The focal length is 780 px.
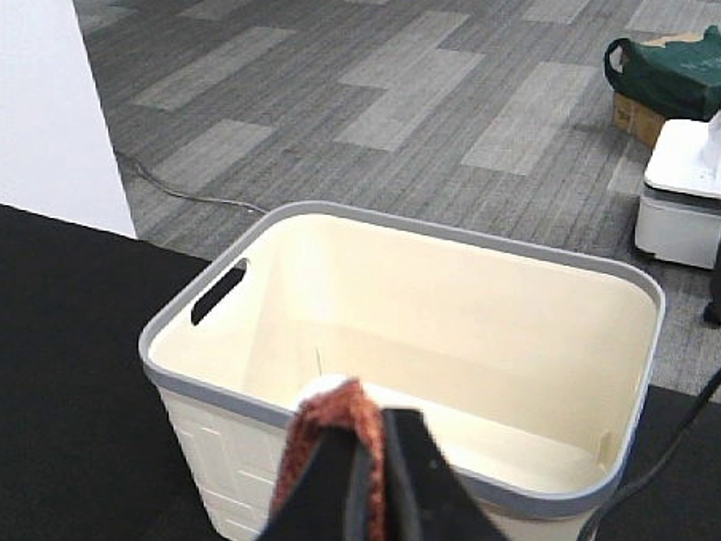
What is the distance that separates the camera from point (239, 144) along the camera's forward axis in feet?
9.15

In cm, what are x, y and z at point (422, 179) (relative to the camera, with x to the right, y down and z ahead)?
(20.0, -29.6, 252.5)

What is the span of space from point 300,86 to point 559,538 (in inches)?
110.25

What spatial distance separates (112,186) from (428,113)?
1583 mm

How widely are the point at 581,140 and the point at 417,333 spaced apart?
207.0 centimetres

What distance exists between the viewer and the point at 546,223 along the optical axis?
227.4cm

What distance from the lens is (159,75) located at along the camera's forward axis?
3.32 m

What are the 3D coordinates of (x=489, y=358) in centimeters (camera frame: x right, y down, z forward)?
(12.1, 8.3, 73.8)

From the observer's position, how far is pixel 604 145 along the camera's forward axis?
260.9 centimetres

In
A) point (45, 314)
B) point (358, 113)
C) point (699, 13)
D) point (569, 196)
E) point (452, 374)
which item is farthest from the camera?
point (699, 13)

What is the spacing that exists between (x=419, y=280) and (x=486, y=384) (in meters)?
0.12

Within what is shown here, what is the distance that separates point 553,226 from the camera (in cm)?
226.4

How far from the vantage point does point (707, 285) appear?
198.4cm

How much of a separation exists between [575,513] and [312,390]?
14.22 inches

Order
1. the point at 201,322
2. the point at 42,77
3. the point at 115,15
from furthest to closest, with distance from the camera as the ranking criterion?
1. the point at 115,15
2. the point at 42,77
3. the point at 201,322

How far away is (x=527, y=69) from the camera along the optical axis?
3.14 m

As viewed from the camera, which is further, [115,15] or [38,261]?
[115,15]

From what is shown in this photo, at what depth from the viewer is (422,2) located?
3835 mm

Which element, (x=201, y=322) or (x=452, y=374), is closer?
(x=201, y=322)

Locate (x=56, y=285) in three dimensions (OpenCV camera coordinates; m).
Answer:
(-0.385, 0.019, 1.006)

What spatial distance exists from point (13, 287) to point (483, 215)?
1.56m

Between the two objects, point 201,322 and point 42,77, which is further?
point 42,77

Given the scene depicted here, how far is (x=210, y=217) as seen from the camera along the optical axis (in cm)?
242.4
